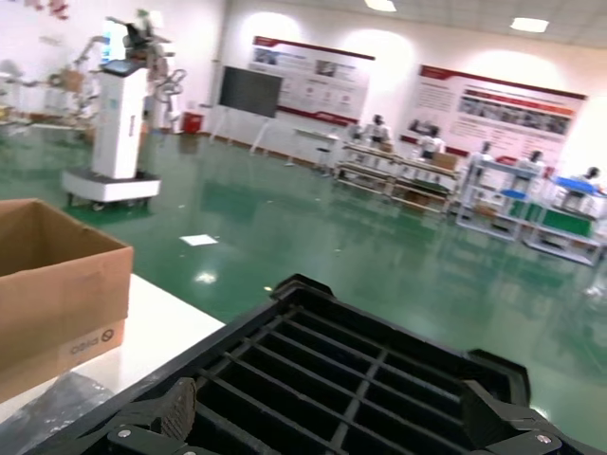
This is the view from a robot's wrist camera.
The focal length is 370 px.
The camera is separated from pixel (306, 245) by 11.0 feet.
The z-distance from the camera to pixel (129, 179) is 10.1 feet.
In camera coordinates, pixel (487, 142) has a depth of 19.2 feet.
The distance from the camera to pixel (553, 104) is 17.9 feet.
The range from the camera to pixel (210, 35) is 23.0 feet.
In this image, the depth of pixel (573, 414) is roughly 6.5 feet.
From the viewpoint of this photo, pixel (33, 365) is 1.5 feet away.
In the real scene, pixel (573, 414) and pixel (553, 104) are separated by 16.5 feet, point to point.
